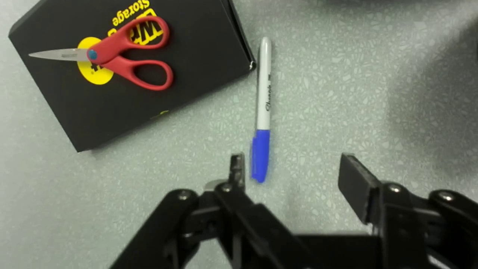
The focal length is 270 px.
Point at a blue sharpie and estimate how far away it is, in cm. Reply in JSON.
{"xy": [264, 109], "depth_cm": 26.2}
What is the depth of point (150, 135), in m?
0.327
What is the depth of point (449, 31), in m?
0.205
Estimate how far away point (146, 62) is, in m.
0.268
